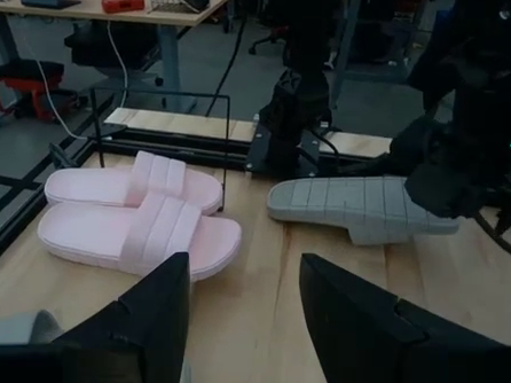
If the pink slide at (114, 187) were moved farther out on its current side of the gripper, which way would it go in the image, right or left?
Left.
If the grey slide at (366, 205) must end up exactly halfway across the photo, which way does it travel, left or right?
Left.
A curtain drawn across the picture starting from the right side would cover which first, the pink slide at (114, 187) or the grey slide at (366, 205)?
The grey slide.
